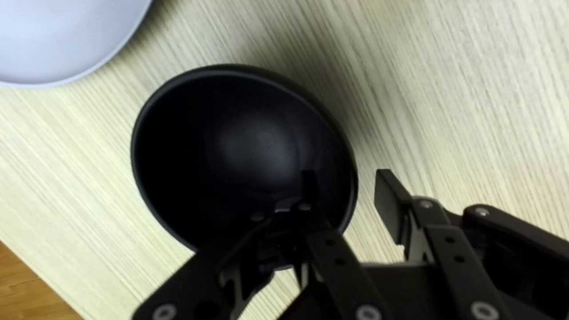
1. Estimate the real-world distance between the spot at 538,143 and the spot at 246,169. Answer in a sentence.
The real-world distance between the spot at 538,143 and the spot at 246,169 is approximately 17.4 cm.
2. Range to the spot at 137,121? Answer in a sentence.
Seen from the camera, the spot at 137,121 lies at a depth of 15.8 cm.
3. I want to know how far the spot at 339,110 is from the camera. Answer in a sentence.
The z-distance from the camera to the spot at 339,110 is 20.4 cm.
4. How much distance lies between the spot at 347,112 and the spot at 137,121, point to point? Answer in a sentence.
The segment joining the spot at 347,112 and the spot at 137,121 has a length of 12.0 cm.
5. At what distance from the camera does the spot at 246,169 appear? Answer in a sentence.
The image puts the spot at 246,169 at a depth of 21.1 cm.
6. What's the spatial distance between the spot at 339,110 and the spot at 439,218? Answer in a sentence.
A string stretched from the spot at 339,110 to the spot at 439,218 would measure 10.2 cm.
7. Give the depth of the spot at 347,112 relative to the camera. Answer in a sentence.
The z-distance from the camera to the spot at 347,112 is 20.3 cm.
